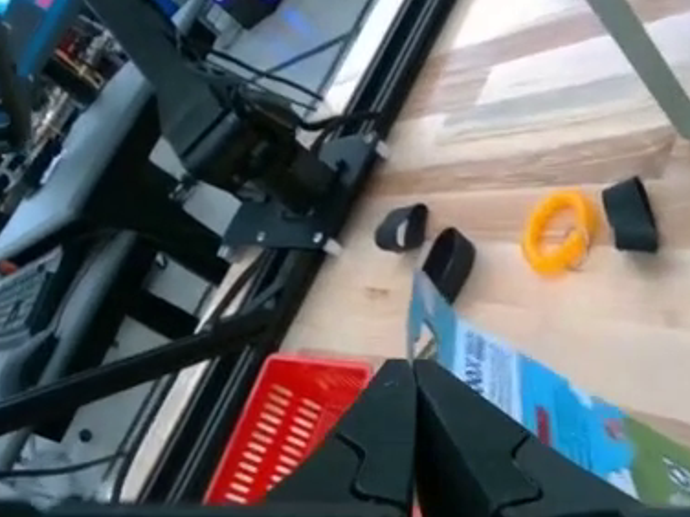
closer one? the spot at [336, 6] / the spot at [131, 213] Looks like the spot at [131, 213].
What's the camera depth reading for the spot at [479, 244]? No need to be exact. It's 41 cm away.
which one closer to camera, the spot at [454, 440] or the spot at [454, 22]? Closer: the spot at [454, 440]
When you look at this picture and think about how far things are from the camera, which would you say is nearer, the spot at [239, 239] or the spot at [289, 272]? That would be the spot at [289, 272].
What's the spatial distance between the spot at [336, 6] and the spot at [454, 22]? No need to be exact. Approximately 349 cm.
